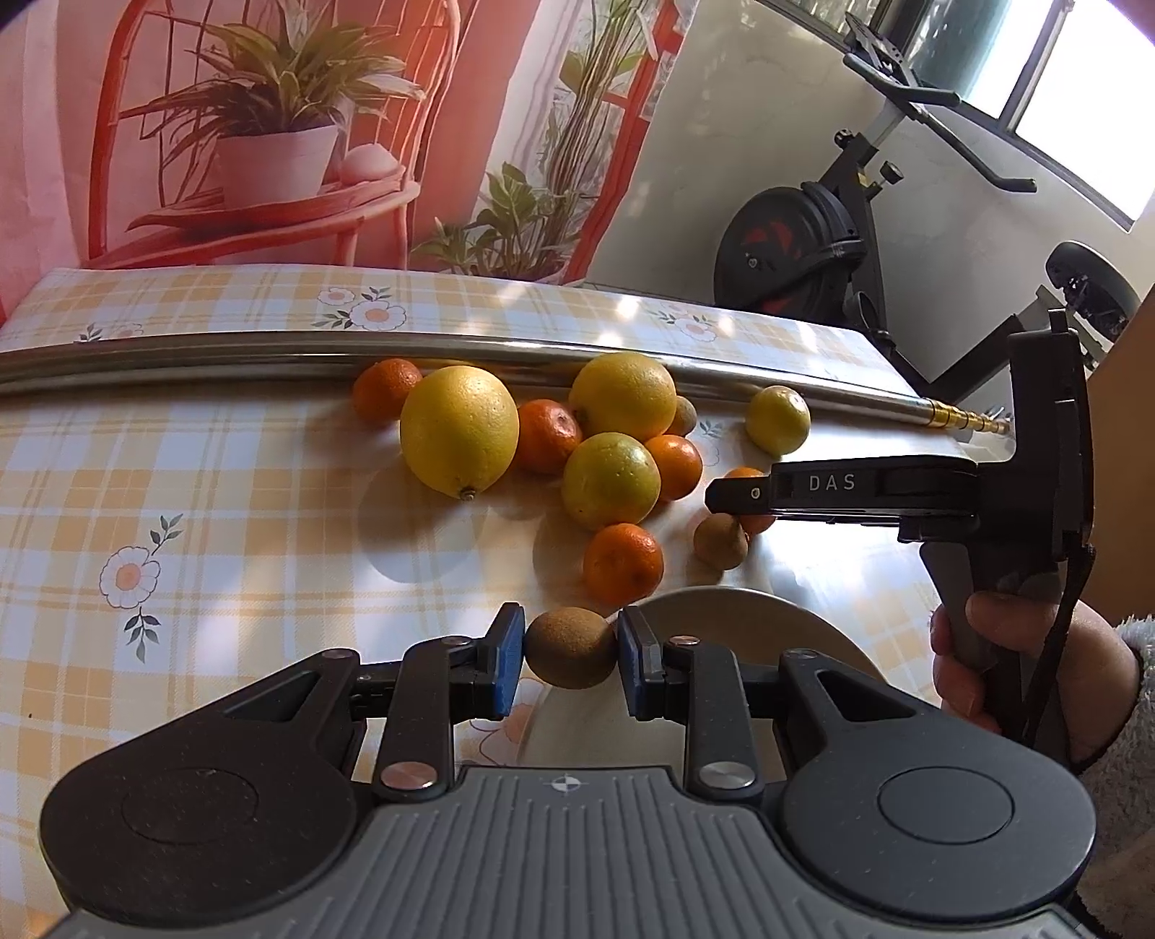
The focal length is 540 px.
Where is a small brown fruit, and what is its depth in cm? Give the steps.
Pixel: (571, 647)
Endpoints: (570, 607), (570, 688)
Size in pixels = 688 - 607 = 81 px
True size ≈ 2.2 cm
Distance = focal length × true size / size in pixels = 540 × 2.2 / 81 = 14.7 cm
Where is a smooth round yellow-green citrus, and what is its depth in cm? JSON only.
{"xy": [459, 419], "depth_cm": 22.2}
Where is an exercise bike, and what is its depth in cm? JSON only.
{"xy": [795, 252], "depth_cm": 112.7}
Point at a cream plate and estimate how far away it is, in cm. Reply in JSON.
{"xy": [575, 728], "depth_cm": 17.7}
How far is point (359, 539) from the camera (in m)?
0.222
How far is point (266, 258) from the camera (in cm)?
49.2
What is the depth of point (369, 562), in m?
0.217
